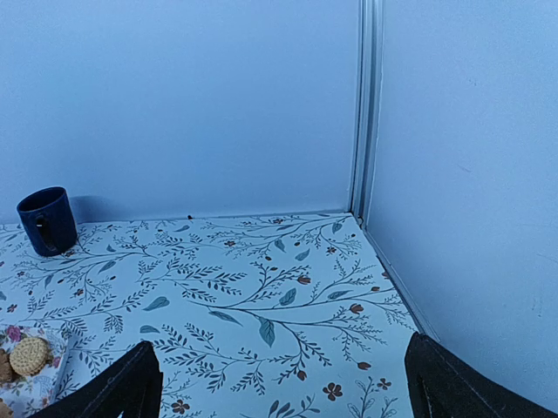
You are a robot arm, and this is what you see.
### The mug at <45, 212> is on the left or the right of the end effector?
To line up with the mug at <45, 212>, the gripper must shift left.

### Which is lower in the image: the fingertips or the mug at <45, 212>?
In the image, the fingertips appear lower than the mug at <45, 212>.

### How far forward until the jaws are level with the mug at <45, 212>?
Moving straight along its axis, the tool tip reaches the level of the mug at <45, 212> after 9.4 inches.

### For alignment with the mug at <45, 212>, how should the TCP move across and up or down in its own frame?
The in-plane displacement from the gripper axis to the mug at <45, 212> amounts to 13.3 inches to the left and 2.5 inches down.

